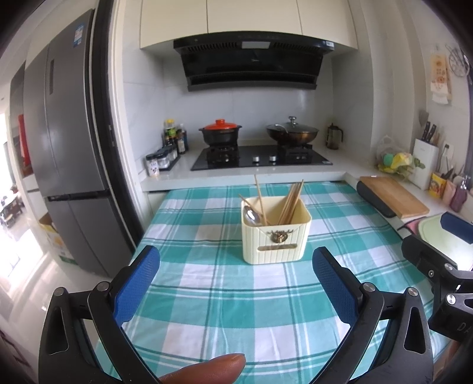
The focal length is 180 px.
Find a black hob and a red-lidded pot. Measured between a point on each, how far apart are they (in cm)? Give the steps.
Black hob: at (214, 157), depth ≈ 100.1 cm
Red-lidded pot: at (222, 132), depth ≈ 94.3 cm
Gap in the image plane ≈ 13.6 cm
Depth gap = 100.1 − 94.3 = 5.8 cm
Straight-line distance = √(gap in the image plane² + depth gap²) = √(13.6² + 5.8²) = 14.8 cm
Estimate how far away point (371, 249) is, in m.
0.421
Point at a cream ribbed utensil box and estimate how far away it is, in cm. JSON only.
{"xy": [268, 244], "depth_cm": 40.6}
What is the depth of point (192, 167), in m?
0.926
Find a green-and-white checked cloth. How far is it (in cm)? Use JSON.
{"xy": [207, 304], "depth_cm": 34.4}
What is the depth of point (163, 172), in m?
0.912
